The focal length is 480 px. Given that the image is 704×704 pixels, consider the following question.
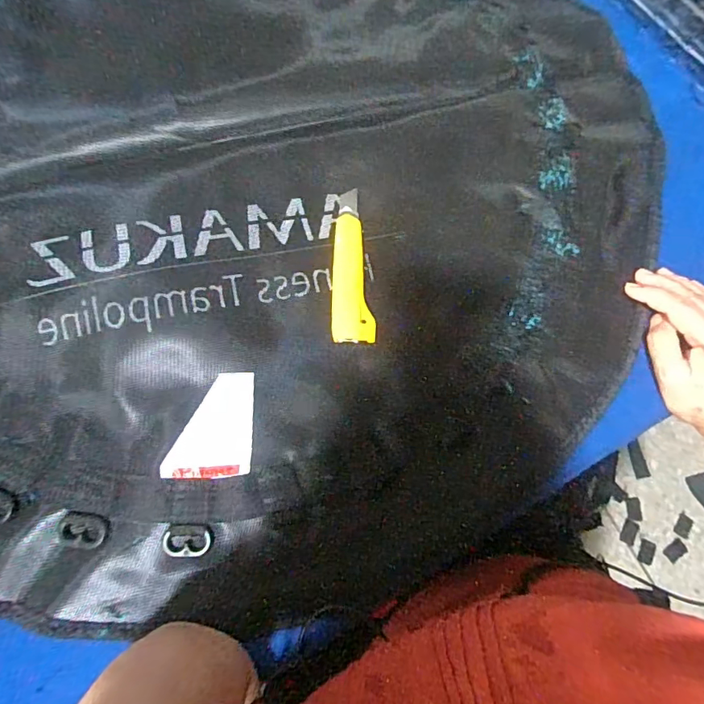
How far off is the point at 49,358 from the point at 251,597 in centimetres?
27.9

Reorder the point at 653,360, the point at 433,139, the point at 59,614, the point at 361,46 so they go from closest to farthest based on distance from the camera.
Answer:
the point at 59,614
the point at 653,360
the point at 433,139
the point at 361,46

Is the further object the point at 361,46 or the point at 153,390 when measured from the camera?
the point at 361,46

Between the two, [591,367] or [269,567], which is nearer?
[269,567]

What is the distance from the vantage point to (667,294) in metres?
0.455

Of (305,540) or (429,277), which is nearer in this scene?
(305,540)

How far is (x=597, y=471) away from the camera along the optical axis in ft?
3.738

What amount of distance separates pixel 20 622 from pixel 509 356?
0.470 metres

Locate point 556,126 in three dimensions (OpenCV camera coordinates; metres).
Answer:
(0.221, -0.244, 0.524)

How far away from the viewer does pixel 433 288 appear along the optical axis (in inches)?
18.93

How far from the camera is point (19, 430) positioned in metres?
0.428

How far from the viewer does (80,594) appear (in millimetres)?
394

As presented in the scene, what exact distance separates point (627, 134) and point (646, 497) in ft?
3.034

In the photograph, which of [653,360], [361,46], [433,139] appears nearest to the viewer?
[653,360]

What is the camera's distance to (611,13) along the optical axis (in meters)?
0.603

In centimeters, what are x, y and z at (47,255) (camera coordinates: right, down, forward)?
(-28.5, -9.0, 45.2)

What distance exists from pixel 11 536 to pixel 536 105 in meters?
0.660

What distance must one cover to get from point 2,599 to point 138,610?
4.24 inches

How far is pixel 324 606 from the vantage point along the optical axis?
0.399 meters

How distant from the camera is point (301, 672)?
0.380 meters

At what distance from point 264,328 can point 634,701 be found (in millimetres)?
371

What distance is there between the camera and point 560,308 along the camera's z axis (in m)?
0.477

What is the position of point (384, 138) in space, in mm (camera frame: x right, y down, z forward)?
(37, -240, 541)
